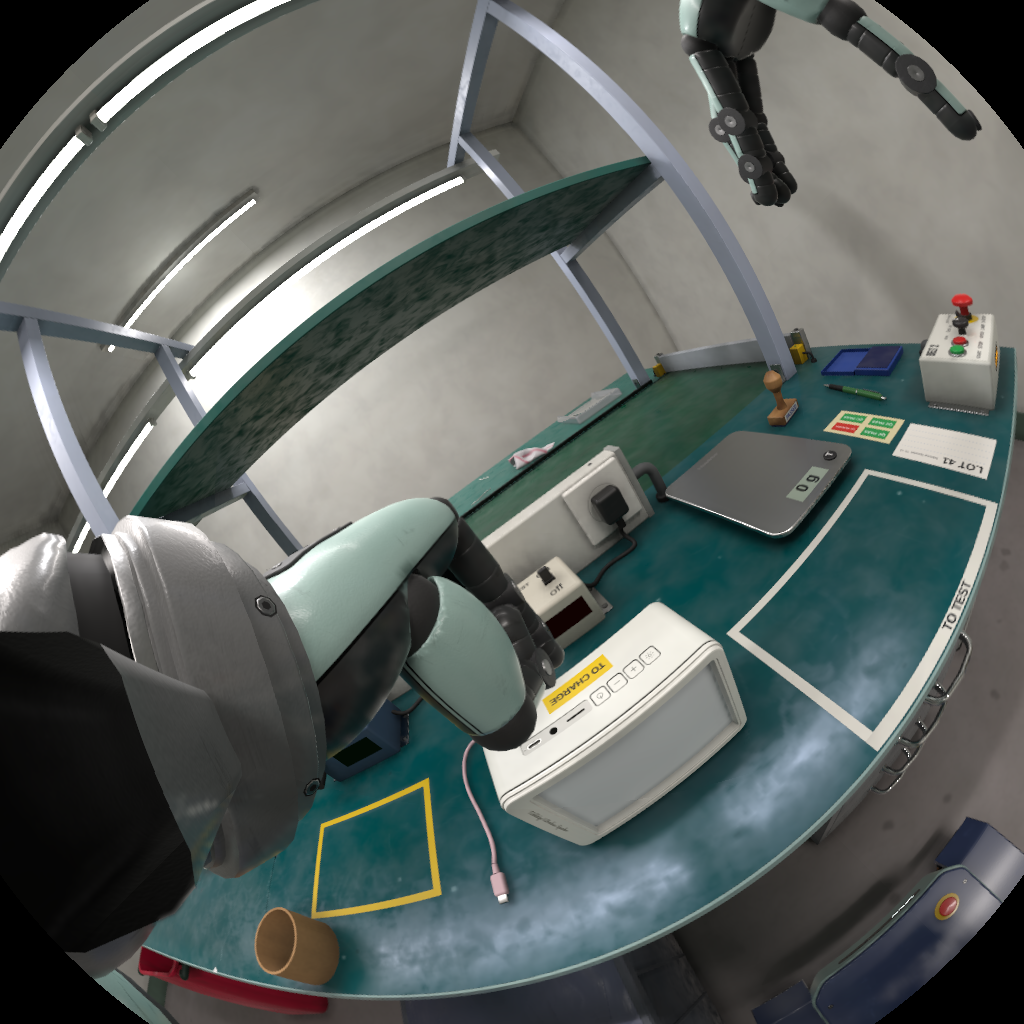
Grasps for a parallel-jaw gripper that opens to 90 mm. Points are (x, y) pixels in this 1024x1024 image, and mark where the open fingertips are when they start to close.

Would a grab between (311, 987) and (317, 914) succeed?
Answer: Yes

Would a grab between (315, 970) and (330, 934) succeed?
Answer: No

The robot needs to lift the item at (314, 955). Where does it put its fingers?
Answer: [[312, 988], [318, 914]]

